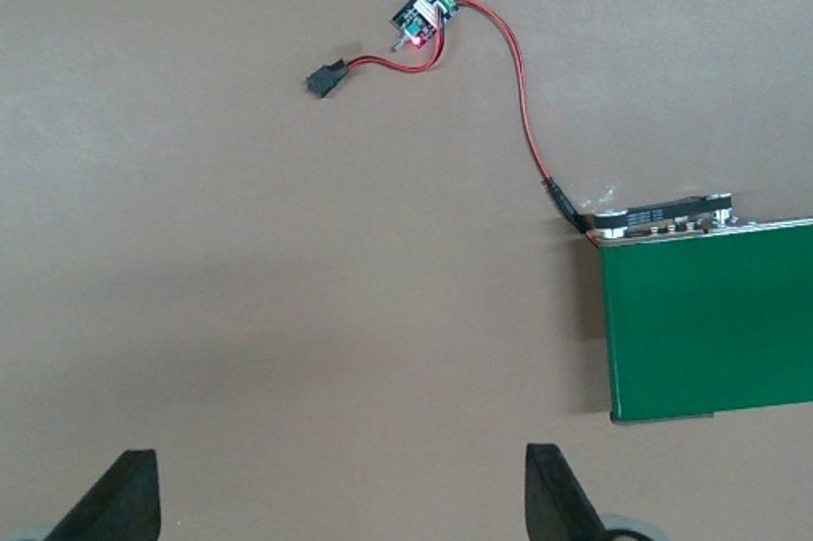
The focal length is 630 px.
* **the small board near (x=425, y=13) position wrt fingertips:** 4.5 cm right, then 21.2 cm up, then 39.2 cm forward
